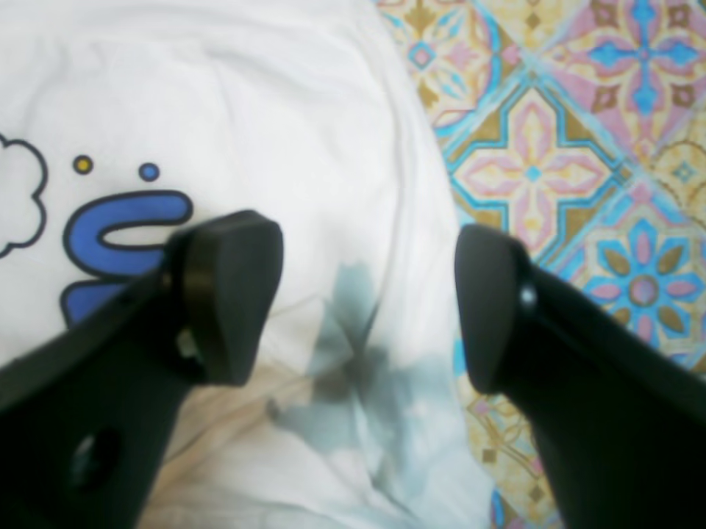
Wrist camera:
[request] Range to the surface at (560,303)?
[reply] 7.6 cm
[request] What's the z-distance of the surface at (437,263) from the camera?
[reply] 22.2 cm
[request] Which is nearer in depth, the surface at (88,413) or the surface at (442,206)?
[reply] The surface at (88,413)
